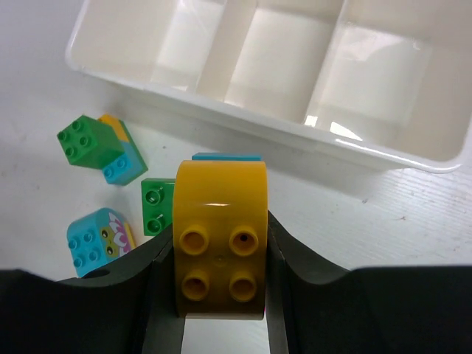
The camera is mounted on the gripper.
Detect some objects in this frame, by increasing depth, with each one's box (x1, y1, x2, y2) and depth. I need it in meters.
1. blue toy block: [192, 153, 262, 161], 0.131 m
2. green toy block: [141, 178, 175, 236], 0.155 m
3. green toy block: [58, 115, 124, 170], 0.238 m
4. blue toy block: [66, 208, 135, 277], 0.242 m
5. white divided tray: [66, 0, 472, 173], 0.253 m
6. blue toy block: [103, 141, 148, 186], 0.274 m

